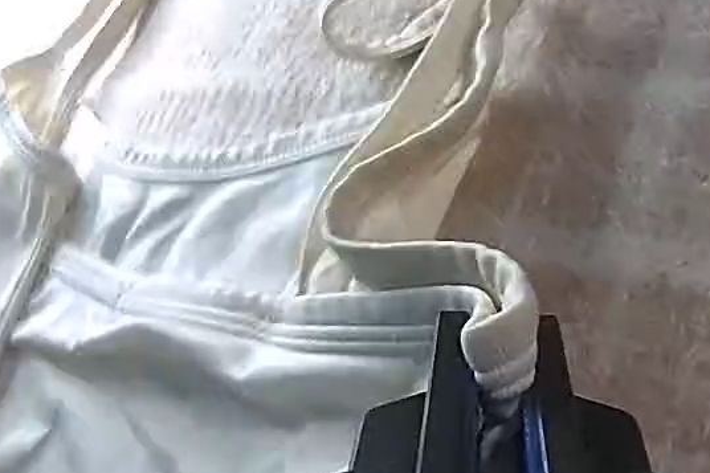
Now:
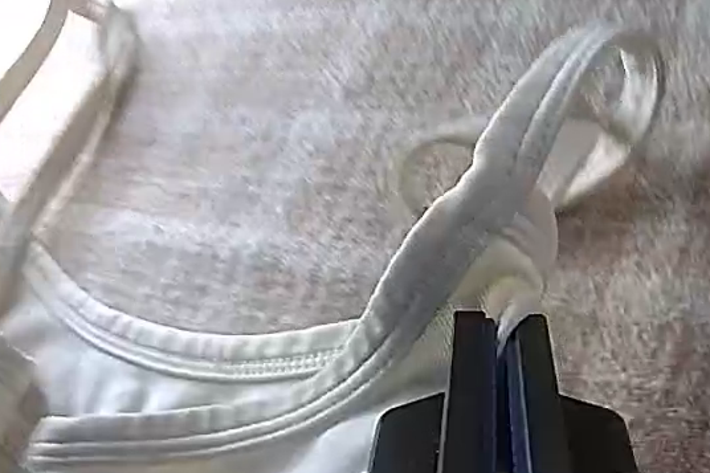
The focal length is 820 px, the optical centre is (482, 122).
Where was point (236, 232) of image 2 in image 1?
[232, 70]
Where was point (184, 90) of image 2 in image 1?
out of view
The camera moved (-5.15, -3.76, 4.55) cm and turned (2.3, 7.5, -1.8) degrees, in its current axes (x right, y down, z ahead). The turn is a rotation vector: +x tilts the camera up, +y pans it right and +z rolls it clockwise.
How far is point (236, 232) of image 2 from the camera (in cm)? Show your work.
Same point in image 1: (232, 70)
Lens distortion: too large to triangulate
Depth ~ 20.0 cm
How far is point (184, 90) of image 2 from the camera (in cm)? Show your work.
Same point in image 1: out of view, so can't triangulate
Depth ~ 24.3 cm
